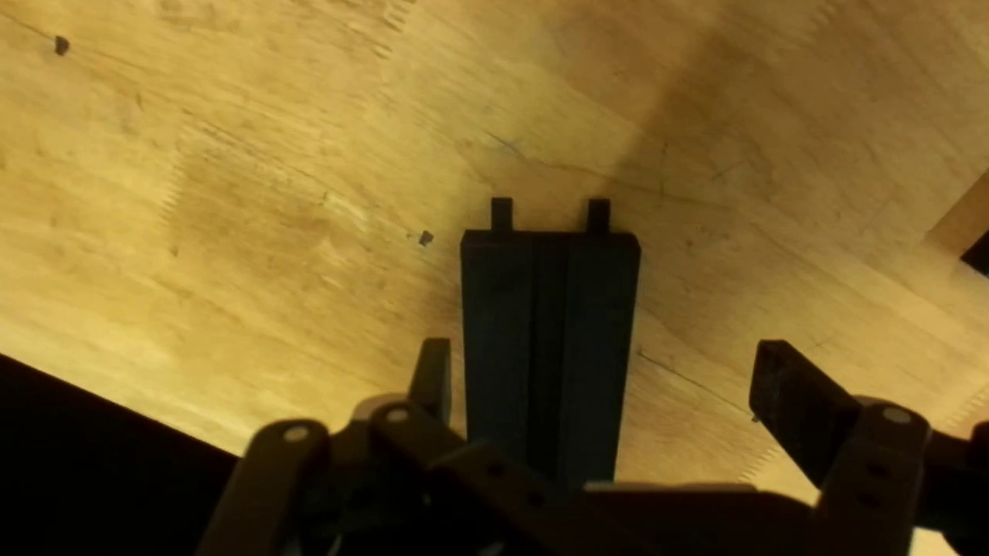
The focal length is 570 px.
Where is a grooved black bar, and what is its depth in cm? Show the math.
Pixel: (548, 347)
Endpoints: (463, 341), (630, 343)
Apparent size = √((630 - 463)² + (343 - 341)²) = 167 px
Actual size ≈ 6.3 cm
Distance from the camera = focal length · actual size / apparent size = 570 · 6.3 / 167 = 21.5 cm
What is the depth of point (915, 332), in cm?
21.9
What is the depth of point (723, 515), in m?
0.088
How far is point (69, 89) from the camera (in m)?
0.200
